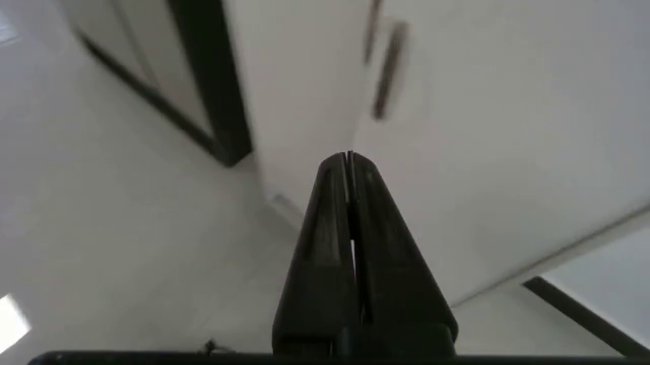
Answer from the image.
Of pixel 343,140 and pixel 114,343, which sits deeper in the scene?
pixel 114,343
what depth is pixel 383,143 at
0.483 meters
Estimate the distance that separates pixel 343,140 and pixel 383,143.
0.089 meters
